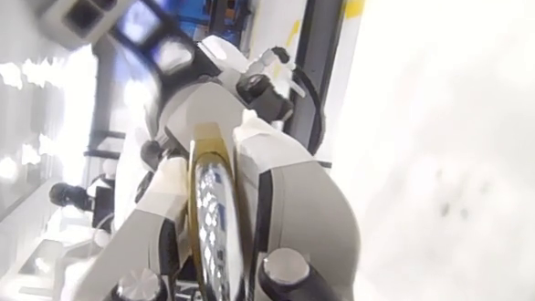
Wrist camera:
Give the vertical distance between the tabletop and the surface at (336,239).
~19.2 cm
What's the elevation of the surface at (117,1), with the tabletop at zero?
~26.9 cm
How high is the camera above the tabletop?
~23.4 cm
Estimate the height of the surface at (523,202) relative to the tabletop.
~0.0 cm
